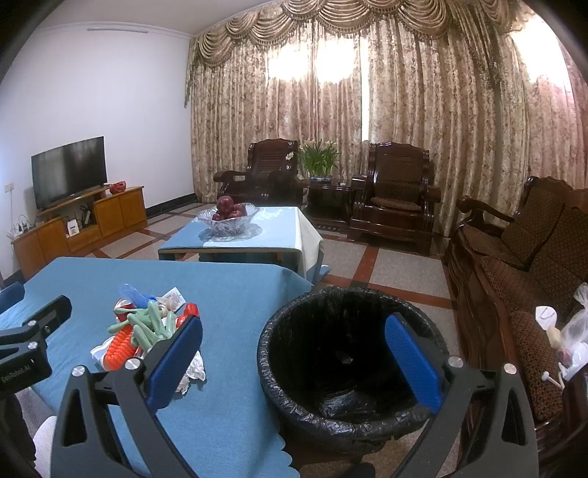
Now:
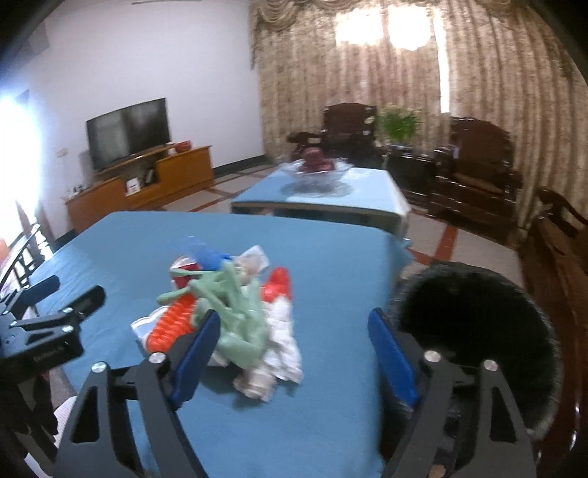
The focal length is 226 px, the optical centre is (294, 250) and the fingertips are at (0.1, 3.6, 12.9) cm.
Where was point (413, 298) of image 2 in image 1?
[288, 318]
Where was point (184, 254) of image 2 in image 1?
[122, 298]
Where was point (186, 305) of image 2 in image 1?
[127, 332]
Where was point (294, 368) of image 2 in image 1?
[199, 370]
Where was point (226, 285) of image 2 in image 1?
[151, 317]
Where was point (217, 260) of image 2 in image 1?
[146, 301]
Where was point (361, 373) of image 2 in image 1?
[248, 374]
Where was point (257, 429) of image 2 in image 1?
[179, 412]
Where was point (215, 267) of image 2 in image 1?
[144, 306]
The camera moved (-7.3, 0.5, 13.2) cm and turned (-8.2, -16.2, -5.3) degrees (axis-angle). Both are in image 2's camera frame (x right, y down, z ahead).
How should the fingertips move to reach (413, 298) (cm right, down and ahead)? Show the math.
In image 1: (288, 318)
Lens distortion: too large to triangulate
Estimated depth ≈ 29.6 cm
Right of the camera ≈ 17.6 cm
Down from the camera ≈ 7.2 cm
From the fingertips = (right, down, depth) - fingertips = (17.6, 7.2, 29.6) - (0.1, 3.6, 12.9) = (17.5, 3.6, 16.7) cm
Is that point where the fingertips would close? no
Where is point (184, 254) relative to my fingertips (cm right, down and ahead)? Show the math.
In image 1: (122, 298)
Lens distortion: too large to triangulate
Estimated depth ≈ 32.5 cm
Right of the camera ≈ -17.2 cm
Down from the camera ≈ 0.7 cm
From the fingertips = (right, down, depth) - fingertips = (-17.2, 0.7, 32.5) - (0.1, 3.6, 12.9) = (-17.3, -2.9, 19.6) cm
Is that point where the fingertips would close? no
